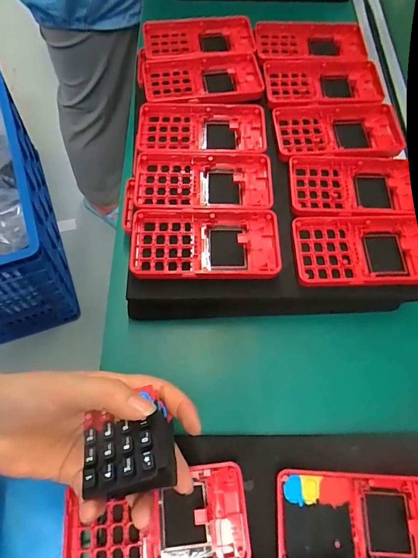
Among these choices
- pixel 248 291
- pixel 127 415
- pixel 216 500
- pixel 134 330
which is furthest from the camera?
pixel 134 330

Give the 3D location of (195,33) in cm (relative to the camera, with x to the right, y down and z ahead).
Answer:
(-1.6, -29.2, 45.8)

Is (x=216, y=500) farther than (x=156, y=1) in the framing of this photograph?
No

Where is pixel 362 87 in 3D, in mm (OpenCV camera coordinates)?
(168, -209, 422)

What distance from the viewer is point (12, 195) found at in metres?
1.03

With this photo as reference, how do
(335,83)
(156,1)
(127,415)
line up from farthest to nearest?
(156,1) → (335,83) → (127,415)

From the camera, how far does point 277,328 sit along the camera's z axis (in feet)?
1.23

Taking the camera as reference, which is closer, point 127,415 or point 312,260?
point 127,415

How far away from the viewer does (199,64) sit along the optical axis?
1.395ft

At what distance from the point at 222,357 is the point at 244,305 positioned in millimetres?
84

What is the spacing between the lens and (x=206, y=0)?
23.07 inches

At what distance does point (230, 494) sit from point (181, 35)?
480 millimetres

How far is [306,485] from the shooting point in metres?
0.28

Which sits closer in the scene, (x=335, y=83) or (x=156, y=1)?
(x=335, y=83)

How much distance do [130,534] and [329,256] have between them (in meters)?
0.26

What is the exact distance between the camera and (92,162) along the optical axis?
41.47 inches

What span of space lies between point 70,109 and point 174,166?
63.1 cm

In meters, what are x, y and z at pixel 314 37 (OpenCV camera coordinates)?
(0.127, -0.290, 0.464)

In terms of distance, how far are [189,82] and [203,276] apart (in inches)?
9.50

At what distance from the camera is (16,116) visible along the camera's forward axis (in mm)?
1095

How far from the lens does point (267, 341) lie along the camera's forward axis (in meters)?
0.38

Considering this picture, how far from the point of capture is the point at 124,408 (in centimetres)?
22.6

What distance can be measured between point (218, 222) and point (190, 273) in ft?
0.19
